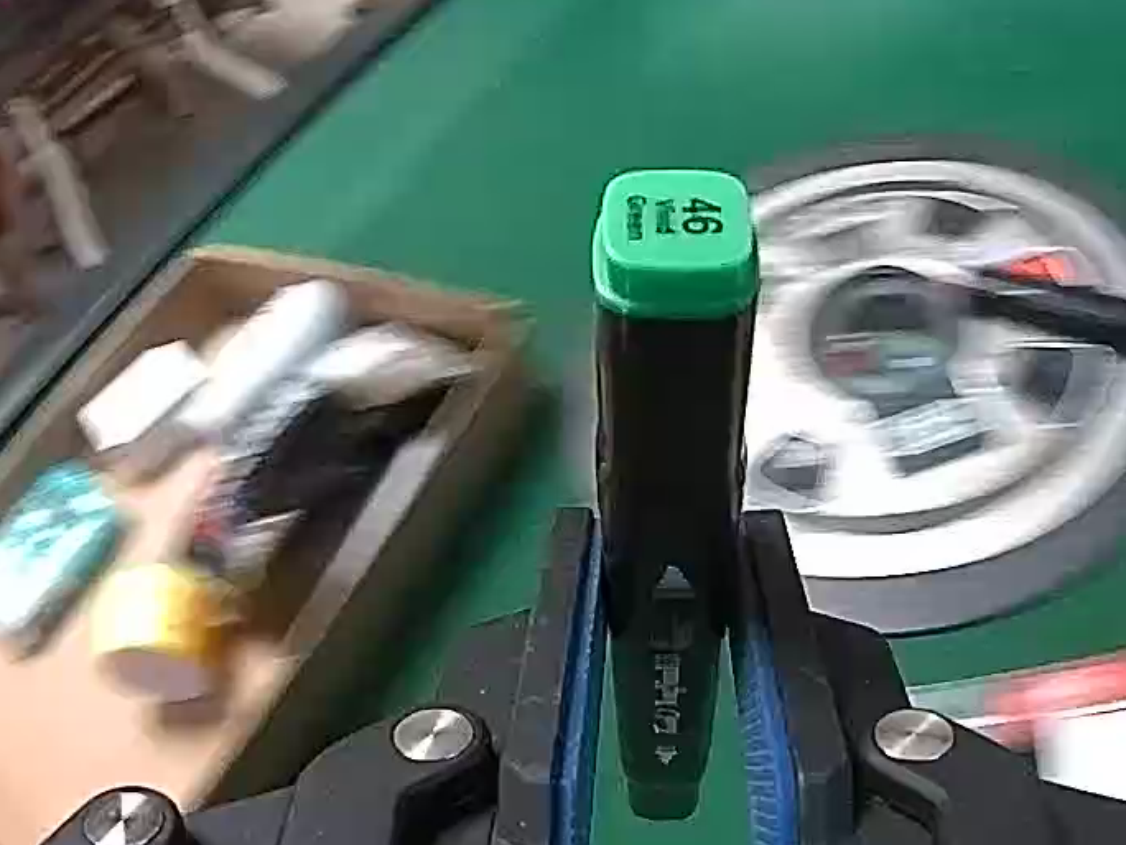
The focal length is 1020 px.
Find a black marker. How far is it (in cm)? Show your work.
Position in the image: (674, 491)
Edges: (597, 496), (743, 493)
Span in pixels = √((743 − 597)² + (496 − 493)²) = 146 px
Real span ≈ 1.4 cm
Depth = focal length × real span / span in pixels = 1020 × 1.4 / 146 = 9.8 cm
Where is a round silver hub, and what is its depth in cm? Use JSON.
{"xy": [958, 392], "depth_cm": 31.7}
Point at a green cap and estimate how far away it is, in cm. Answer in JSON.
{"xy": [679, 247], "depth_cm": 8.2}
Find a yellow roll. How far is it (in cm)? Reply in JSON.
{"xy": [160, 631], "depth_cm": 27.8}
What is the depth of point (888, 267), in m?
0.367
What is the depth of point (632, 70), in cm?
52.2
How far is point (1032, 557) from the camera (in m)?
0.268
